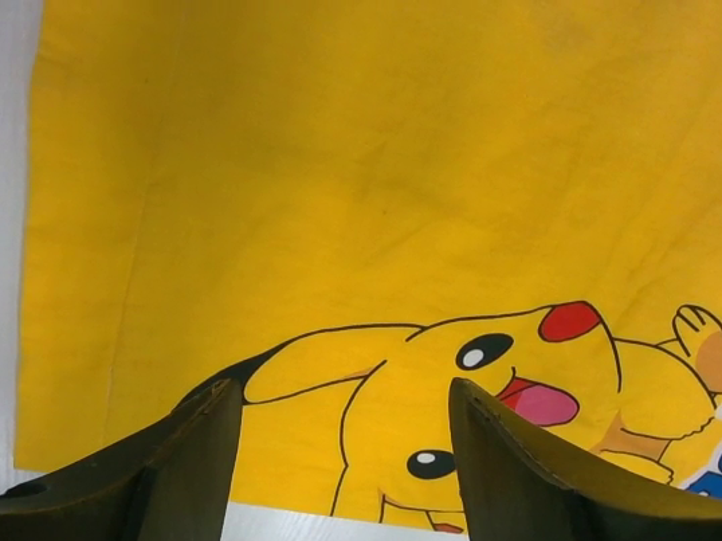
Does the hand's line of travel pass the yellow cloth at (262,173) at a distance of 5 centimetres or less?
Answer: Yes
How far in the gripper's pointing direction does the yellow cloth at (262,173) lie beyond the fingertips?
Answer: About 9.8 centimetres
